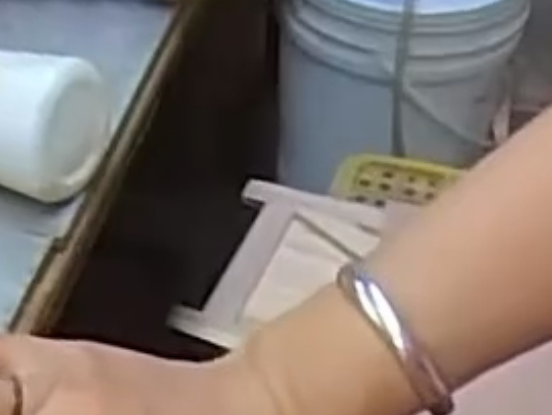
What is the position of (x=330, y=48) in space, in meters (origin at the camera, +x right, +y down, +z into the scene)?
(0.060, -0.178, 1.360)

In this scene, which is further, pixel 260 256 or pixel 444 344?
pixel 260 256

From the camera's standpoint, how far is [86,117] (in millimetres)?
565

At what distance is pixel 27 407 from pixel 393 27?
999 millimetres

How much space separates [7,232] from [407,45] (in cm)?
82.9

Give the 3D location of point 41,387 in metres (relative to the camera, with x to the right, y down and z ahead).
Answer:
(-0.070, 0.054, 0.371)

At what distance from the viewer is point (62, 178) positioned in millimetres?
562

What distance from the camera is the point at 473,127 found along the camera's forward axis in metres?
1.454

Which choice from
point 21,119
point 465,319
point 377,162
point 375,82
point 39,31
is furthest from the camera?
point 375,82

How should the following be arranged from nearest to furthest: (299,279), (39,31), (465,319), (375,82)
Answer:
(465,319), (39,31), (299,279), (375,82)

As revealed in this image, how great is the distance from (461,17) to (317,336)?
0.960 m

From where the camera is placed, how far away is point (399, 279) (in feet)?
1.343

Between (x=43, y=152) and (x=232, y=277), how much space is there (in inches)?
20.35

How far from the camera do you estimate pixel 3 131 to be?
0.545 meters

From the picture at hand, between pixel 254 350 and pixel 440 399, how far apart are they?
65mm

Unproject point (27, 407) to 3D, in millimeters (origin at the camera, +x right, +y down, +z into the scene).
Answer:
(-73, 59, 367)

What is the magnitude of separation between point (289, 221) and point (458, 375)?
70.7cm

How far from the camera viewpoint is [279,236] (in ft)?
3.651

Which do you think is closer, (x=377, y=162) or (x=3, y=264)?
(x=3, y=264)

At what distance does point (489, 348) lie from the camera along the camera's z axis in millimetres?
401

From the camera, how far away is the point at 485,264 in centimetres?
39.0

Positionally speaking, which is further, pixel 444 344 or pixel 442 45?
pixel 442 45

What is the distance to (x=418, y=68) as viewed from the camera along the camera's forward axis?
52.71 inches
